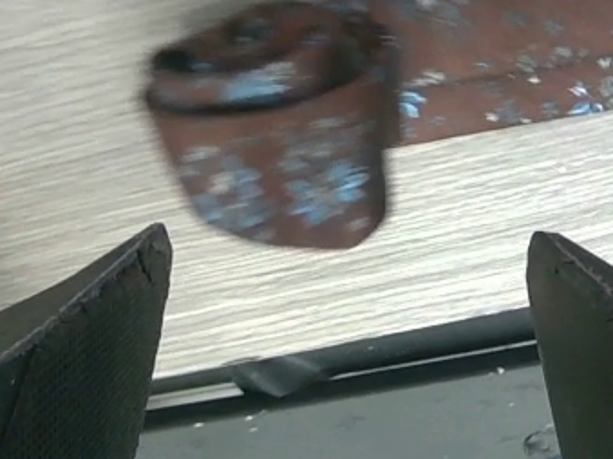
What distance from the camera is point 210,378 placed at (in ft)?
1.00

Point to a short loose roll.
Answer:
[272, 145]

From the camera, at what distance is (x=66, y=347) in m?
0.10

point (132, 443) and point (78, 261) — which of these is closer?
point (132, 443)

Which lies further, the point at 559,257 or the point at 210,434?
the point at 210,434

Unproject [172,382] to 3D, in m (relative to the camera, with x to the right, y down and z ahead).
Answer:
(-0.054, 0.062, 0.306)

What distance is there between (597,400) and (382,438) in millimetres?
220

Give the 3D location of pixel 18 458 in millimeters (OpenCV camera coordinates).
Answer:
(-32, 25, 86)

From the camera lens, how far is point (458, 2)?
20.2 cm

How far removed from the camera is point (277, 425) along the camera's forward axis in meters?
0.32

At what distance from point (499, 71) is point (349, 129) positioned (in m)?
0.07

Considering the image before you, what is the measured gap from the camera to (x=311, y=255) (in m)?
0.27

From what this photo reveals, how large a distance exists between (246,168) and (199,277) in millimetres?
101

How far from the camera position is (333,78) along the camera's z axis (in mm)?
166

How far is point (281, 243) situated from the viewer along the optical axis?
0.19 metres

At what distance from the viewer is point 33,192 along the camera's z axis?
0.848ft

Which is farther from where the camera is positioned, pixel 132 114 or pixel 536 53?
pixel 132 114

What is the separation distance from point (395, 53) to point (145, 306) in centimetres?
11.6
